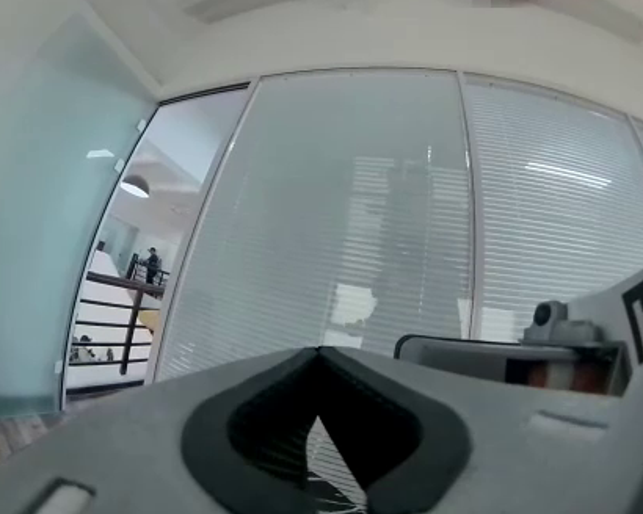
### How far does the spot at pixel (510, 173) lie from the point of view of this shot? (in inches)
29.1in

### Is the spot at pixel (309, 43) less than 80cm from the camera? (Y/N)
N

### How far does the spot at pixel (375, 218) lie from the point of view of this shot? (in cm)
81.9cm

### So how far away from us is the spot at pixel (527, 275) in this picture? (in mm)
653mm

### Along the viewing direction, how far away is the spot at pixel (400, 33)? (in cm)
101.3cm

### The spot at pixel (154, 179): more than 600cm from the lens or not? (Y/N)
N

